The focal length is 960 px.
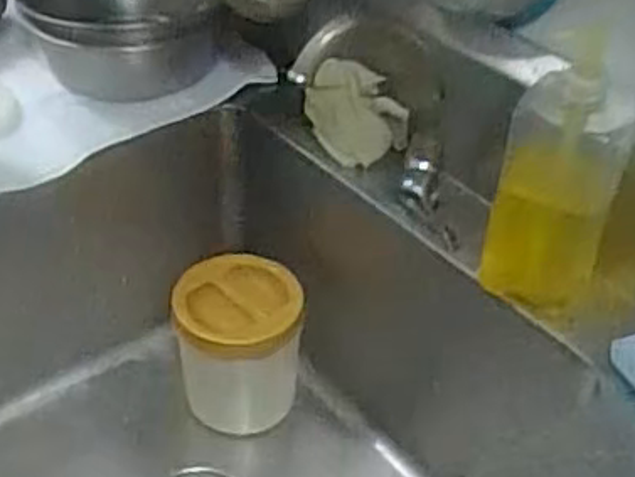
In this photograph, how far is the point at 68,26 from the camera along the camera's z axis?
1000mm

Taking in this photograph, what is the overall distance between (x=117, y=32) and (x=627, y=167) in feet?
1.667

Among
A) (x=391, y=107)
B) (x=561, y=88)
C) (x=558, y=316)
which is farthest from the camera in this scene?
(x=391, y=107)

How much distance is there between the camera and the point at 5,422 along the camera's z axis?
1086mm

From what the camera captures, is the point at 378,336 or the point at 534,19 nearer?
the point at 534,19

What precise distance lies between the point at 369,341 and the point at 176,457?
0.873 feet

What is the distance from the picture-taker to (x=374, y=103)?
978mm

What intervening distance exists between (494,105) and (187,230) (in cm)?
40.2

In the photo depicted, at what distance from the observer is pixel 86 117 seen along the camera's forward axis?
104.6cm

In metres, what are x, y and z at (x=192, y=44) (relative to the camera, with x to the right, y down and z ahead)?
(-0.137, -0.211, 1.036)

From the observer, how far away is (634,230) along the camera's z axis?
0.802m

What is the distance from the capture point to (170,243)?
115.9cm

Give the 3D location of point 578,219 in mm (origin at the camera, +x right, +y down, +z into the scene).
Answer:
(201, -14, 807)

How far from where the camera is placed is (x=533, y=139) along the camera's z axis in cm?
77.2

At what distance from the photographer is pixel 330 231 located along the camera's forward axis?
3.664 feet

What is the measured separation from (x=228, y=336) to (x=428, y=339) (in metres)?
0.246

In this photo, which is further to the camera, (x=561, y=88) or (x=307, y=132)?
(x=307, y=132)

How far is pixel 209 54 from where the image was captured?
1.052m

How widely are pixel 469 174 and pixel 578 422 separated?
0.295 meters

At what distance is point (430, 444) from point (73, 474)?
0.419 metres

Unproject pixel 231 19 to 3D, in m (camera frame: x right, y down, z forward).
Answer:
(-0.093, -0.233, 1.020)

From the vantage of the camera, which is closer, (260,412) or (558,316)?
(558,316)

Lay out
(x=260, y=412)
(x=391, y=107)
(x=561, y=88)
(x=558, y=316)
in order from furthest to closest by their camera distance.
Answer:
(x=260, y=412) > (x=391, y=107) > (x=558, y=316) > (x=561, y=88)
